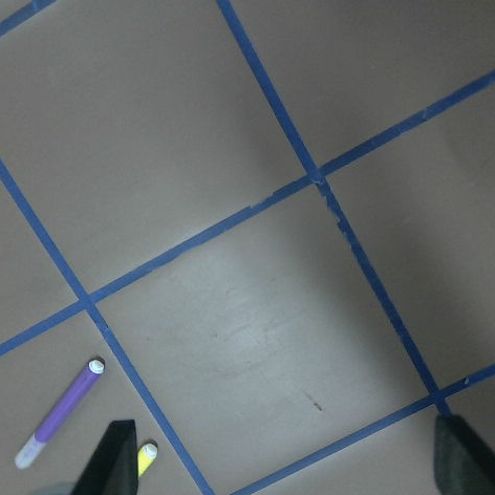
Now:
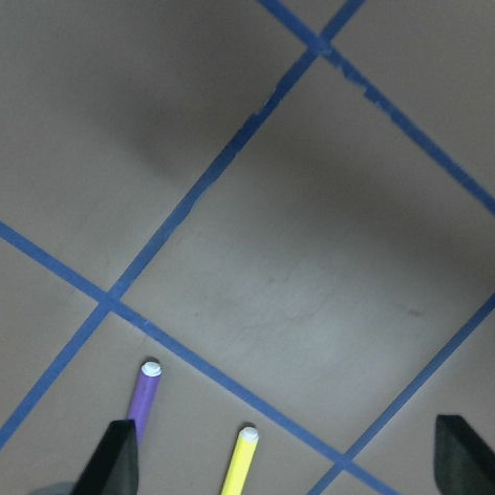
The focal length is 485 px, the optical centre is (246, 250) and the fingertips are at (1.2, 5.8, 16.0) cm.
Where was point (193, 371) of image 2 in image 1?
[127, 381]
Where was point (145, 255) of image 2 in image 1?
[127, 278]
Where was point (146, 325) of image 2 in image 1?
[106, 331]
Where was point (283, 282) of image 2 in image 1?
[223, 340]
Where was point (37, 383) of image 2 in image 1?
[7, 341]
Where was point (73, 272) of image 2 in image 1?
[70, 269]
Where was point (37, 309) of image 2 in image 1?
[32, 286]
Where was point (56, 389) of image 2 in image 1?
[19, 351]
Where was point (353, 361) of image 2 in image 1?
[253, 426]
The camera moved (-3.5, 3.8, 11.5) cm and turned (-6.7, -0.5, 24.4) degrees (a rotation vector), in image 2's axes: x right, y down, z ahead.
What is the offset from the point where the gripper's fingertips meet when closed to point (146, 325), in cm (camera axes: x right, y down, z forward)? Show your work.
Same point in image 1: (106, 331)
Lens distortion: small
Corrected for the turn = (106, 331) rotated by (6.7, 0.5, -24.4) degrees = (146, 324)
Parallax in y = 324 − 325 = -1 px, too small to triangulate
Depth ≈ 34.1 cm
Right of the camera = (x − centre x) × depth ÷ focal length = (146 − 246) × 34.1 ÷ 485 = -7.0 cm
Down from the camera = (y − centre y) × depth ÷ focal length = (325 − 250) × 34.1 ÷ 485 = 5.3 cm
From the fingertips = (right, down, depth) − fingertips = (-7.0, 5.3, 34.1) − (1.2, 5.8, 16.0) = (-8.2, -0.5, 18.1) cm
Between the fingers? no
